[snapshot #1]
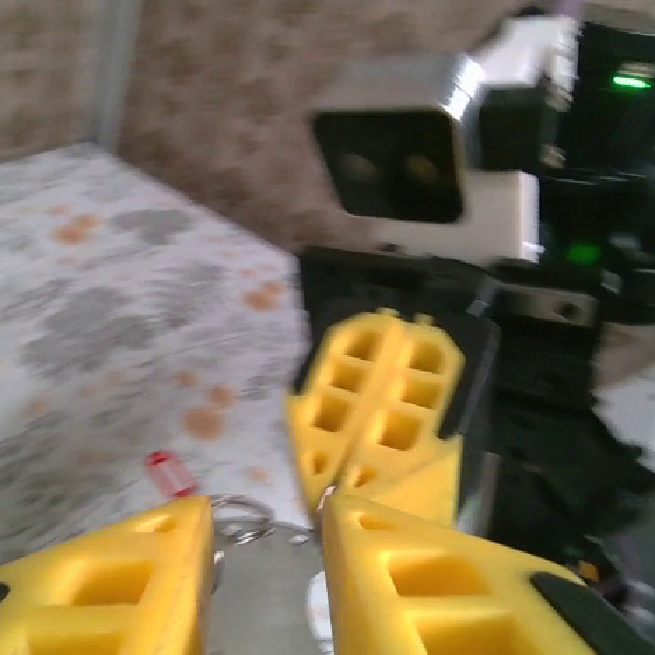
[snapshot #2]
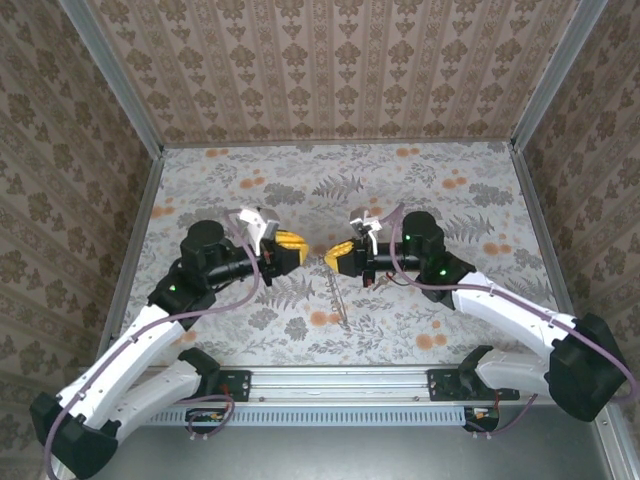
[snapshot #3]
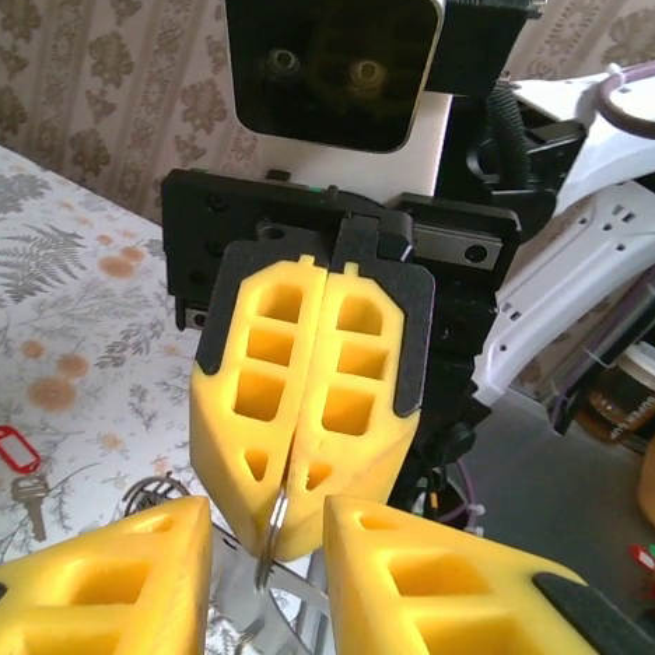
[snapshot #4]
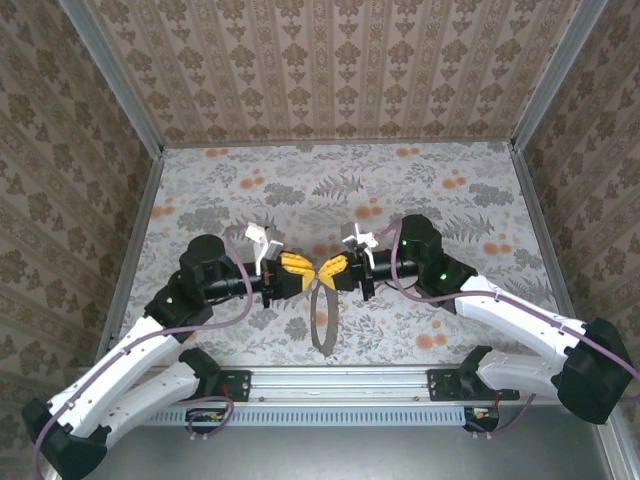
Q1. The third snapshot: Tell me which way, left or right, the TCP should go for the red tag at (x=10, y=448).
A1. Easy: left.

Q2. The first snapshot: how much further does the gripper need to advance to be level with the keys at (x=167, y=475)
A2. Something like 27.1 cm.

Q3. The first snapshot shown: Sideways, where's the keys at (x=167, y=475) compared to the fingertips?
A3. 7.6 cm left or so.

